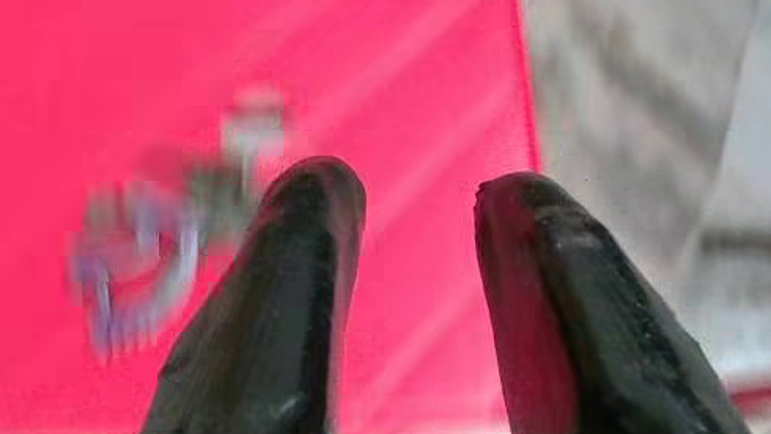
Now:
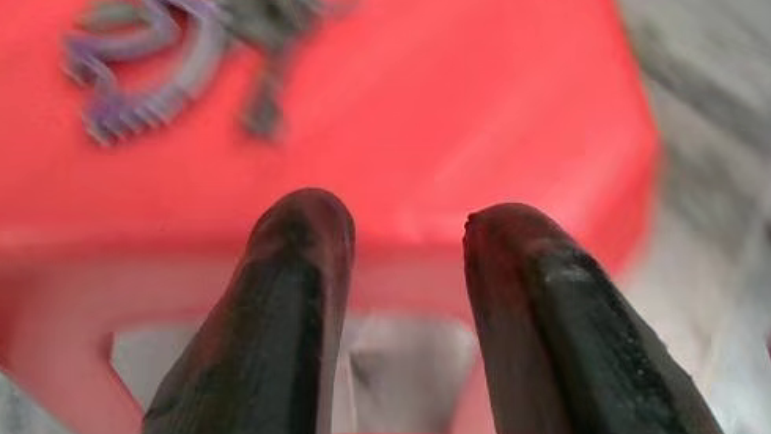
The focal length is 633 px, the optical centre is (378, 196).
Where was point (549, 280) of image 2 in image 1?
on the gripper
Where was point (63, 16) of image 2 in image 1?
[61, 217]
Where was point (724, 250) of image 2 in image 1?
[661, 258]
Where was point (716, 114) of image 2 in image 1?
[672, 120]
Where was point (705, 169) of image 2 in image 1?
[654, 176]
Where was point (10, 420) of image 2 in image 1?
hidden
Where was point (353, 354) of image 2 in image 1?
hidden
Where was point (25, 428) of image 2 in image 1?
hidden
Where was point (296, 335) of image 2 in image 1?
on the gripper
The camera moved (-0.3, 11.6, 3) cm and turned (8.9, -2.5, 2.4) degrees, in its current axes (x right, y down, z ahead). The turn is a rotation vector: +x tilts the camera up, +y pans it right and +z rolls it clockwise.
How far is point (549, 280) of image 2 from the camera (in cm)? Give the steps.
In image 1: it moves with the camera, so can't triangulate
Depth by eye ≈ 6.9 cm
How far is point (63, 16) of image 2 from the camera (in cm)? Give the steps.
In image 1: (61, 217)
Lens distortion: small
With the camera's turn undone = (61, 217) rotated by (-8.9, 2.5, -2.4) degrees = (92, 328)
Disparity in y = 328 − 16 = 312 px
Pixels from centre = 328 − 196 = 132 px
Depth = (focal length × move down − pixels from centre × move ahead) / disparity = (633 × 11.6 − 132 × 3) / 312 = (7342.8 − 396) / 312 = 6946.8 / 312 = 22.3 cm
